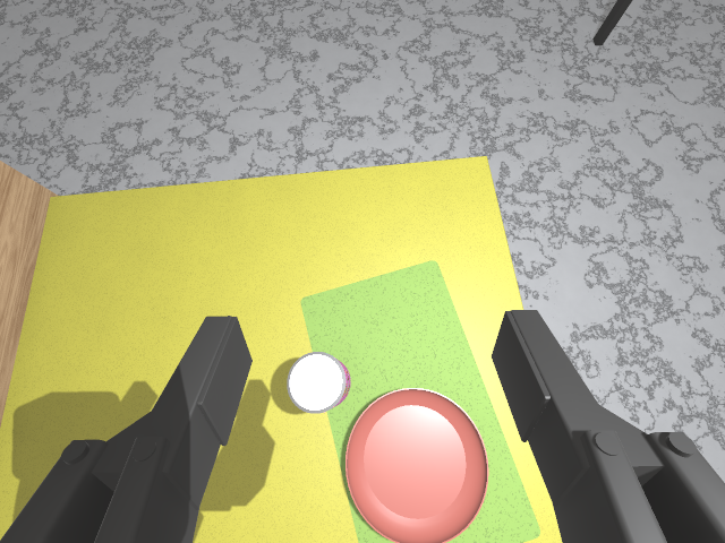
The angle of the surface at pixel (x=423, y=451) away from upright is 90 degrees.
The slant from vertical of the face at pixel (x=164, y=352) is 90 degrees.
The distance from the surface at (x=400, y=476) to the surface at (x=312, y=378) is 20.3 centimeters.
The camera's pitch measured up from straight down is 18 degrees.
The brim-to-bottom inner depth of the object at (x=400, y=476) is 2.2 centimeters.
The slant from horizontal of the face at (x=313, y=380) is 0 degrees.
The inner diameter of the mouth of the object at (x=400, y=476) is 19.1 centimeters.
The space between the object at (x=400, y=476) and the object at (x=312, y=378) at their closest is 3.2 centimeters.
